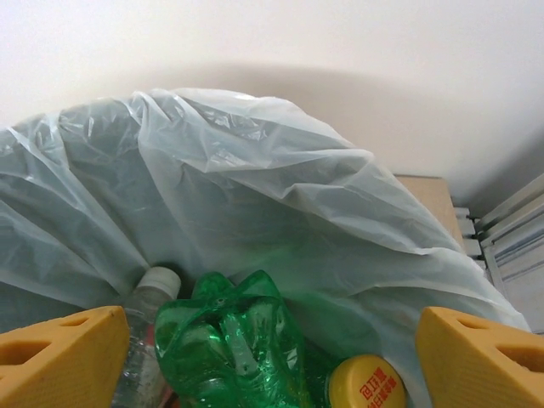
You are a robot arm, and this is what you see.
Which piece, left or right, would the yellow cap at pixel 366,385 land in if the picture were sliced top to bottom at a point between the white cap at pixel 161,280 and the yellow cap at pixel 366,385? -> right
A sideways reach starts at the white cap at pixel 161,280 and ends at the yellow cap at pixel 366,385. Which image direction is that, left or right? -> right
If you read the image row by row starting at the bottom edge, which of the yellow cap at pixel 366,385 or the white cap at pixel 161,280 comes up first? -> the yellow cap
If the rule is 'grab the yellow cap at pixel 366,385 unless it is closer to the camera than the white cap at pixel 161,280', should the yellow cap at pixel 366,385 be grabbed? -> no
